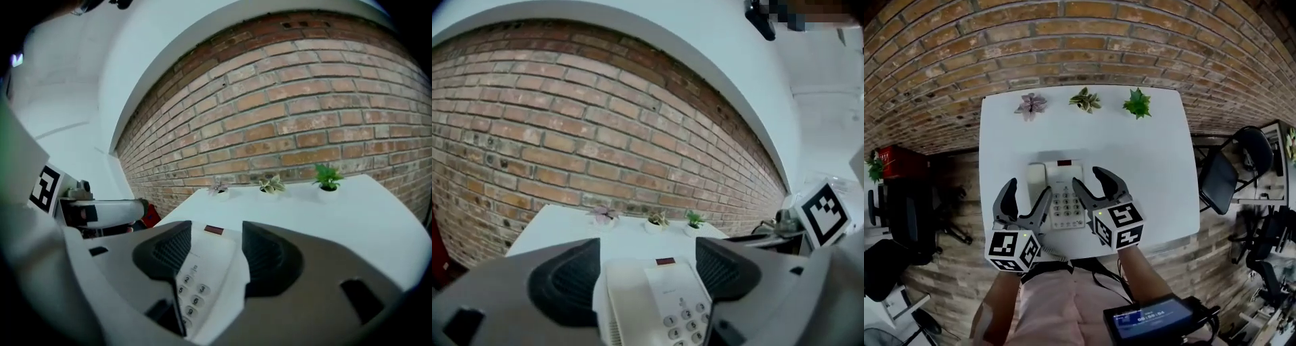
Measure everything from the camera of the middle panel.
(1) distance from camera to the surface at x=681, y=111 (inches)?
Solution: It's 18.3 in away.
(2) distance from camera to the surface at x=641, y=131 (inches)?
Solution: It's 16.5 in away.
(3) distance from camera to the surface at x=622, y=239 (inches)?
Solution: It's 11.9 in away.
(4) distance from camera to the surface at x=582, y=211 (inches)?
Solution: It's 14.7 in away.
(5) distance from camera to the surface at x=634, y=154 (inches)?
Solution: It's 16.7 in away.
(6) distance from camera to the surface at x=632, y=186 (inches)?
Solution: It's 17.3 in away.
